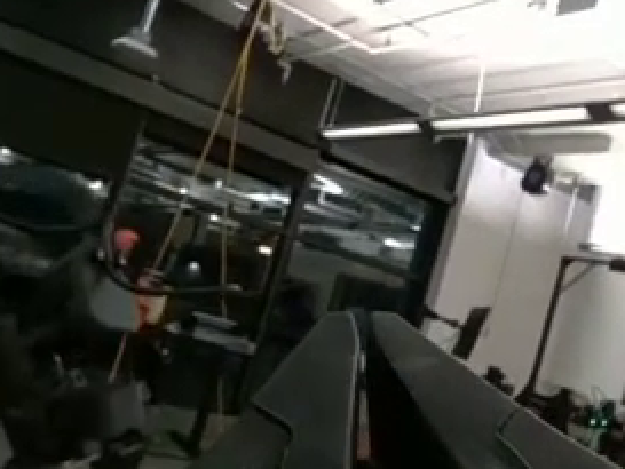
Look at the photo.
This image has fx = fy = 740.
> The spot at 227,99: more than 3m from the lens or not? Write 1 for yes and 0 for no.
1
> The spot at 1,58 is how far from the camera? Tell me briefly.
4.08m, roughly.
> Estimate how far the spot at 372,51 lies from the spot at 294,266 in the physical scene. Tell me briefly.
Roughly 1.37m.
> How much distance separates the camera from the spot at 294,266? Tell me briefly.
I'd estimate 4.66m.
